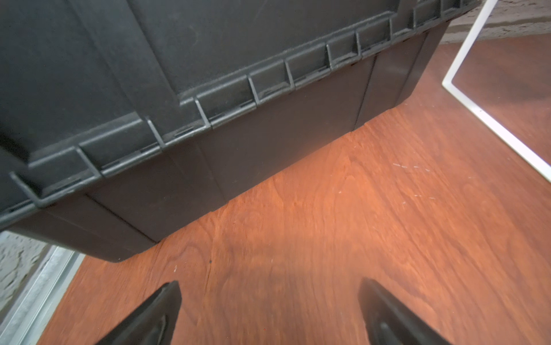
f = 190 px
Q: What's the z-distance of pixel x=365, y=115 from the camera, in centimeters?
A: Looks like 22.6 cm.
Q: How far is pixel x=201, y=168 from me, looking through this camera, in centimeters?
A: That's 13.6 cm.
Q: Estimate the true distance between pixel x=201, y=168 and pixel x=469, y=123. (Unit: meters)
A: Somewhere around 0.304 m.
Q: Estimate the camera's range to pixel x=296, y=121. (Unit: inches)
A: Looks like 6.3 in.
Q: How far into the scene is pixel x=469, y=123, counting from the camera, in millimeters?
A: Roughly 229 mm.
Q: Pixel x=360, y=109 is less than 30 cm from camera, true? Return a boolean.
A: true
